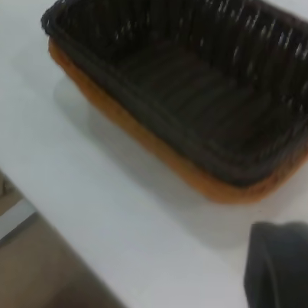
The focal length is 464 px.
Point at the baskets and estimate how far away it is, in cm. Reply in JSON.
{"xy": [209, 104], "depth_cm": 55.4}
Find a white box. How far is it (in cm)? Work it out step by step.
Pixel: (8, 222)
Edges: (2, 214), (17, 232)
Size in the image = sqrt((17 - 2)^2 + (232 - 214)^2) = 23 px
Actual size: about 7.0 cm
Distance = focal length * actual size / size in the image = 464 * 7.0 / 23 = 141.2 cm
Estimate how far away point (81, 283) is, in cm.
126.1
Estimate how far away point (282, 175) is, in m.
0.413
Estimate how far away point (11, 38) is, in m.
0.666
